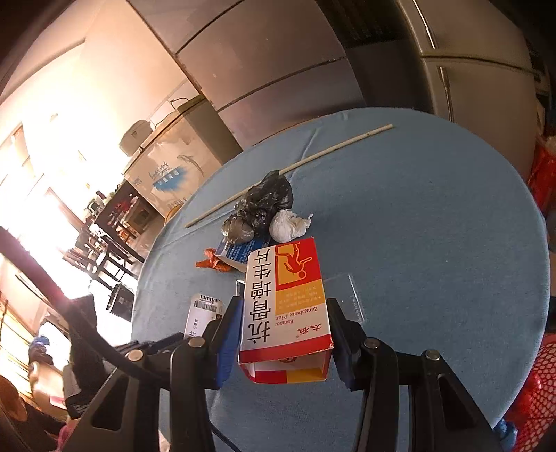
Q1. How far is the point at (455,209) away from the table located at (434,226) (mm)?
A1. 45

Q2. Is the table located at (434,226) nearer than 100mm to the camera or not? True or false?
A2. false

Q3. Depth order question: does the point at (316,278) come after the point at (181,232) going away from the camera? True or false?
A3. false

